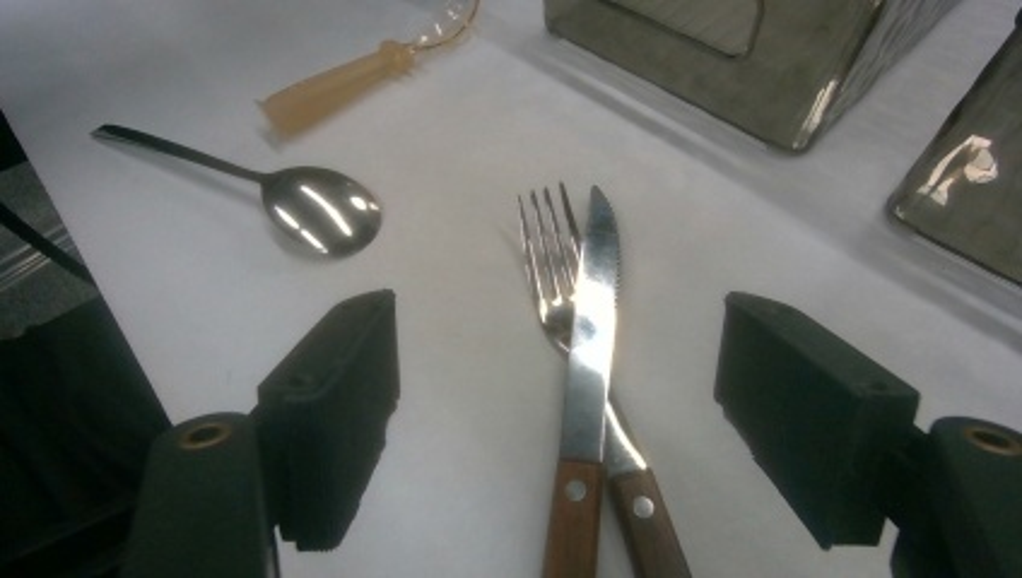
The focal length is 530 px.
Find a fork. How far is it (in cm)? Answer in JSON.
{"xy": [550, 246], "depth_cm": 20.6}
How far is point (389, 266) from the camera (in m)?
0.21
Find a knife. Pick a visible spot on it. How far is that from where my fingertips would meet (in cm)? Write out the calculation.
Where the fingertips would meet: at (551, 320), depth: about 11.2 cm
Knife: at (572, 528), depth: about 14.3 cm
Ahead = object depth - fingertip depth = 14.3 - 11.2 = 3.1 cm
Right of the fingertips: about 0.8 cm
Down from the fingertips: about 5.9 cm
Total distance = sqrt(ahead^2 + right^2 + down^2) = sqrt(3.1^2 + 0.8^2 + 5.9^2) = 6.7 cm
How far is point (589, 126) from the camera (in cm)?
24.0
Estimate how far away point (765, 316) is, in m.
0.09
